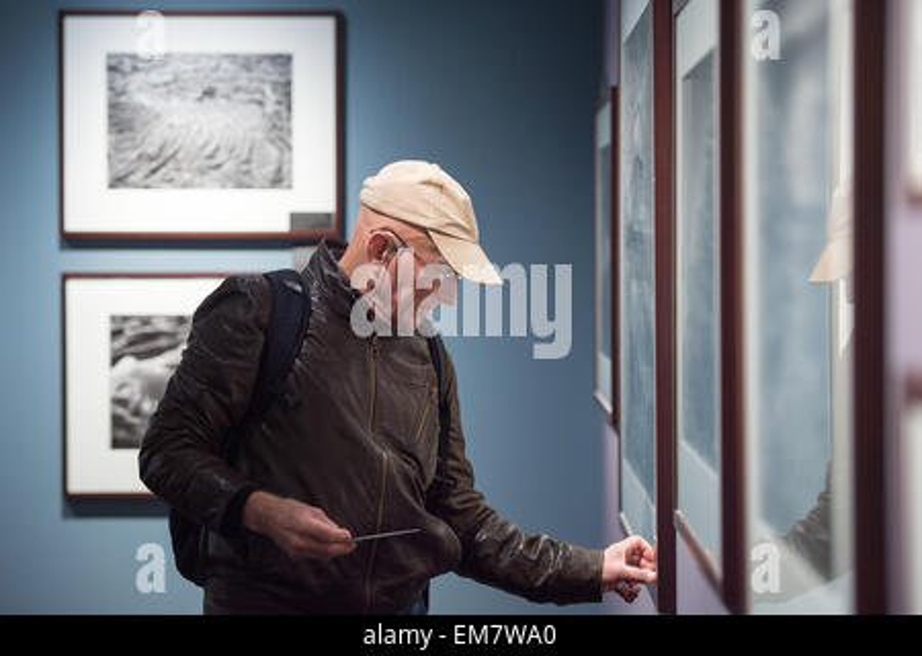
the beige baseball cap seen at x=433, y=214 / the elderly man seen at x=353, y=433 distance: 1 ft
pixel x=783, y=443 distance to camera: 6 ft
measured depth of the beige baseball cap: 7 ft
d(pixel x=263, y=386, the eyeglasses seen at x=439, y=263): 1 ft
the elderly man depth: 7 ft
